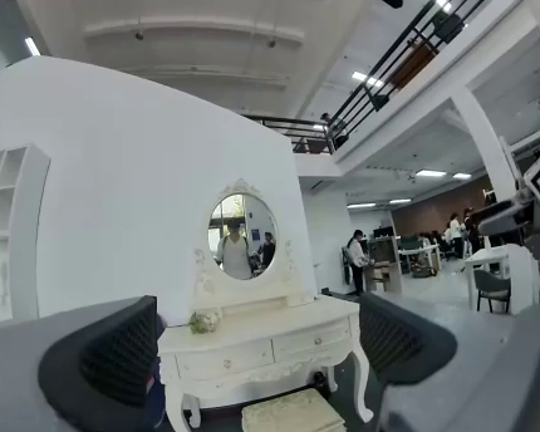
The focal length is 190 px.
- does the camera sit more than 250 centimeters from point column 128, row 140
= No
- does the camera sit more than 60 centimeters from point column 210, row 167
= Yes
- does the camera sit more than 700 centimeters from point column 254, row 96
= No
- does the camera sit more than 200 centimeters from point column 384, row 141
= Yes
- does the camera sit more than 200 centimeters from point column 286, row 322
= No
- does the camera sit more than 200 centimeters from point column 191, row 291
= No
